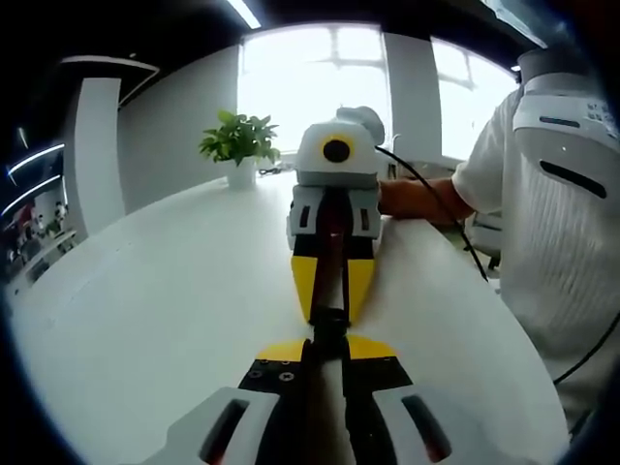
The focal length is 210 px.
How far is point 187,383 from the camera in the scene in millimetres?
91

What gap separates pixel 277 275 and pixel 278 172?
115.2cm

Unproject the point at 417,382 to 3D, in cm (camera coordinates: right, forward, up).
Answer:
(6.0, 9.4, -8.6)

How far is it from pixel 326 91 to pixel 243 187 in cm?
184.5

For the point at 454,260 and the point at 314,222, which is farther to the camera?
the point at 454,260

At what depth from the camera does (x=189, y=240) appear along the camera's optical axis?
1.012ft

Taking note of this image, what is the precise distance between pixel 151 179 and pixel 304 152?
3129 mm

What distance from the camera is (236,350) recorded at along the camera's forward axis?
0.406ft

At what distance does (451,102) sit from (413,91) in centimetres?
52.8

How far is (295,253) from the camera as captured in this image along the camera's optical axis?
16.9cm

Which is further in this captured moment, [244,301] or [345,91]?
[345,91]

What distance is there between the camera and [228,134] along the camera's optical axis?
0.712 metres

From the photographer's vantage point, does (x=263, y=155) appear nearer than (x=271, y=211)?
No

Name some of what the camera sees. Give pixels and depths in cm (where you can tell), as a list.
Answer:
- potted plant (237, 145): 72.5 cm
- white table (145, 310)
- black plastic buckle (330, 326): 12.9 cm
- black cable (465, 238)
- white shirt (552, 223)

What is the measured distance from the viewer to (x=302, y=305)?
14.8 cm

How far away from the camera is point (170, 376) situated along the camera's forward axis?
0.092 m

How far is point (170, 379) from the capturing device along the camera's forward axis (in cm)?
9.0

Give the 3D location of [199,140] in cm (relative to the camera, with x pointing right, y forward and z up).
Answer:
(-143.6, 193.2, 122.1)
